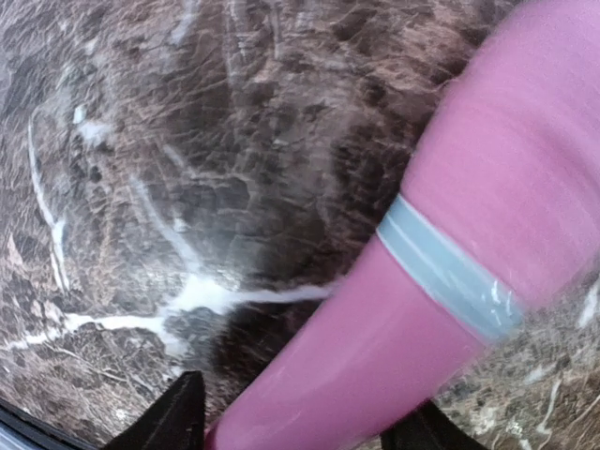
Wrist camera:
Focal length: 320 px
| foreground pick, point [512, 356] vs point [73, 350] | point [512, 356] |
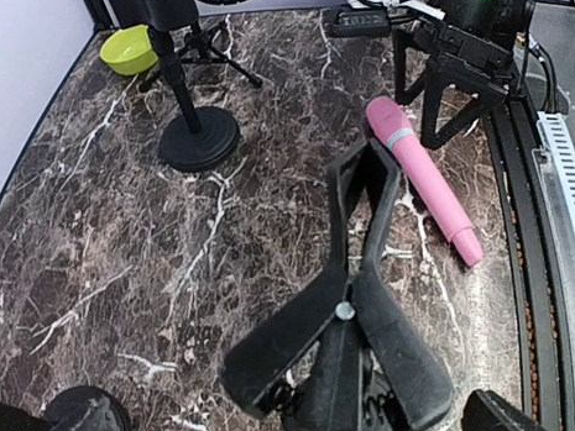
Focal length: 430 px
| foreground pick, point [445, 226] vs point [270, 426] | point [270, 426] |
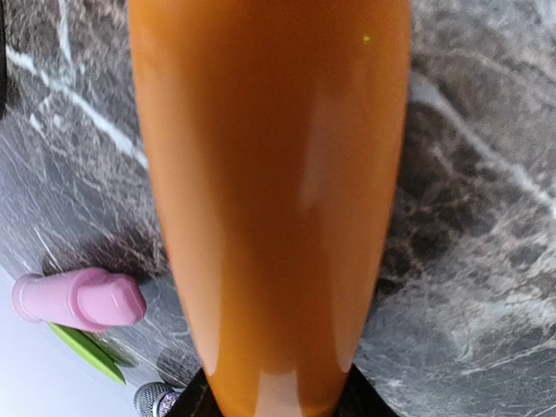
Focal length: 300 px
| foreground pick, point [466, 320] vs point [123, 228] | point [466, 320] |
